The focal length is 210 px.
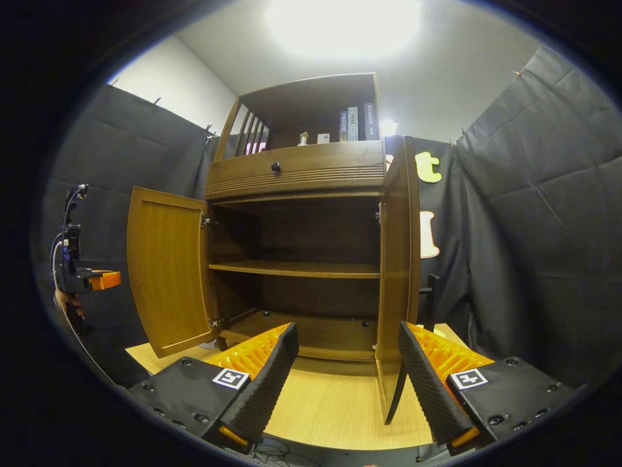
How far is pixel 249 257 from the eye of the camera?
2.872 feet

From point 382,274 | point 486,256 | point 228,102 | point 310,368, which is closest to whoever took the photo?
point 382,274

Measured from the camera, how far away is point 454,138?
3.935ft

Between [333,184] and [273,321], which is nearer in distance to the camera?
[333,184]

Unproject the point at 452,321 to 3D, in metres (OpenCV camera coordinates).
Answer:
(0.820, 0.607, 0.930)

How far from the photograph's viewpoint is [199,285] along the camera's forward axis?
600mm

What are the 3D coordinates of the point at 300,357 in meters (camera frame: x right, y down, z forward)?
(-0.060, 0.504, 0.633)

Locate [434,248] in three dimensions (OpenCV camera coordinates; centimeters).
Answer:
(70.0, 9.8, 103.8)

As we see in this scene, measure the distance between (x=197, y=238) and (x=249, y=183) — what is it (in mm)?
266

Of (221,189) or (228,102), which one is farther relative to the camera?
(228,102)

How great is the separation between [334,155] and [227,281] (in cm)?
62.1

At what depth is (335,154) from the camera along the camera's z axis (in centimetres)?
50.8

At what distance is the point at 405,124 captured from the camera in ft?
4.407

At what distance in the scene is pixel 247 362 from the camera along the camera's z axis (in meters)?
0.087

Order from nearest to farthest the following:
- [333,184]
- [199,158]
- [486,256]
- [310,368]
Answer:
[333,184] → [310,368] → [486,256] → [199,158]

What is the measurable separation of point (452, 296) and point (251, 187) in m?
1.213

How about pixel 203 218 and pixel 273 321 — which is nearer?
pixel 203 218

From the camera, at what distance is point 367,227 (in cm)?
83.3

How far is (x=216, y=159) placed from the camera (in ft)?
2.098

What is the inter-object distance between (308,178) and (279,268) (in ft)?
0.984

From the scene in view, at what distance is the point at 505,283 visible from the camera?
598 millimetres

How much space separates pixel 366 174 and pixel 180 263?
1.959 feet

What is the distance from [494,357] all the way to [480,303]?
345 mm
